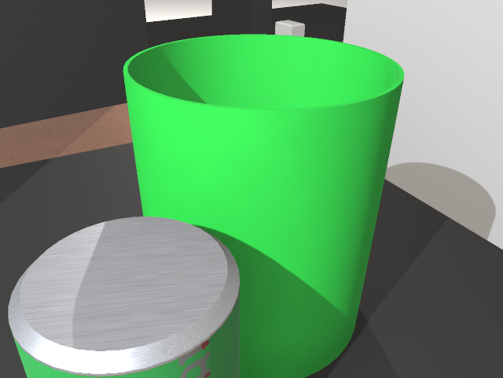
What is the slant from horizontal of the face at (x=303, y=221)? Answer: ~89 deg
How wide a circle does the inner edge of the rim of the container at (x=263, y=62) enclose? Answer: ~126 mm
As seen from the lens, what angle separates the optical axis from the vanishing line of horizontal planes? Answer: ~30 deg
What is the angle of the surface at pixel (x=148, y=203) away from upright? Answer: ~1 deg
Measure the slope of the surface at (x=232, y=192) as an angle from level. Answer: ~89 deg
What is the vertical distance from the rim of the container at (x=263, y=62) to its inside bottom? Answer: ~146 mm
